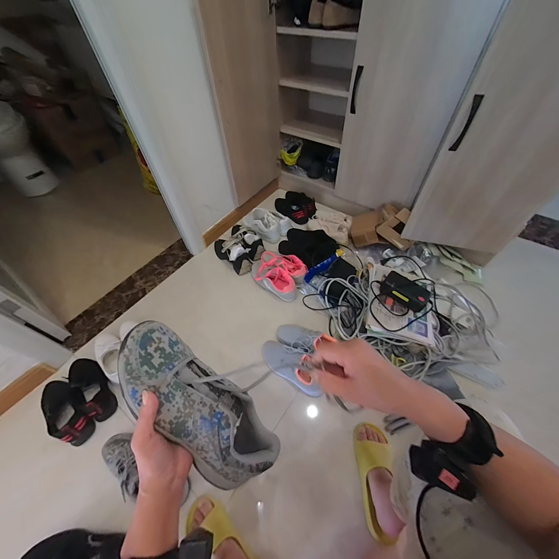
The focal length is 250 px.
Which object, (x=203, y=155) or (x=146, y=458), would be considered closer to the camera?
(x=146, y=458)

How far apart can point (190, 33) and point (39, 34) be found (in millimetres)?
1818

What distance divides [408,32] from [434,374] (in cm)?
107.1

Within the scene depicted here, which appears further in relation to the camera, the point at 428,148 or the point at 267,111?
the point at 267,111

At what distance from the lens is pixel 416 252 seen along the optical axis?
1109mm

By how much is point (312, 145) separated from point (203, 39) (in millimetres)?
681

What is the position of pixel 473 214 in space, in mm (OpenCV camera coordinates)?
(780, -260, 991)

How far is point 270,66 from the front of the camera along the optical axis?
1.057 meters

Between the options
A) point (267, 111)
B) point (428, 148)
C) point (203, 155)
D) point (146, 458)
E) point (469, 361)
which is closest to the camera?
point (146, 458)

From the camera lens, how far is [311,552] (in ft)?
1.946

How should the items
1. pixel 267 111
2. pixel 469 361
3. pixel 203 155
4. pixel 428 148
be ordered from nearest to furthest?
pixel 469 361, pixel 428 148, pixel 203 155, pixel 267 111

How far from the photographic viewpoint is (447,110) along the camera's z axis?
0.841 metres

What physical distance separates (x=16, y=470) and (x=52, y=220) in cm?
161.4

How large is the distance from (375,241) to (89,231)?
5.415 feet

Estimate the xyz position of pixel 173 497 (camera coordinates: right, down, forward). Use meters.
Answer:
(-0.129, 0.265, 0.300)

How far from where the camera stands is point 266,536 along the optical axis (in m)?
0.626

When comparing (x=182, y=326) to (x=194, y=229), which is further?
(x=194, y=229)

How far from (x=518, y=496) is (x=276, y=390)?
62.6 centimetres

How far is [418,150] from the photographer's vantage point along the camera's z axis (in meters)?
0.939

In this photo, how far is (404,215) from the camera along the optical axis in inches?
40.96

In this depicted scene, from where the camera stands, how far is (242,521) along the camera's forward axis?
2.100 ft

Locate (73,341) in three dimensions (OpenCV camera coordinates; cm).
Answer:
(-82.9, 24.8, 99.4)

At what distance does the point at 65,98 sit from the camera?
160.8 centimetres
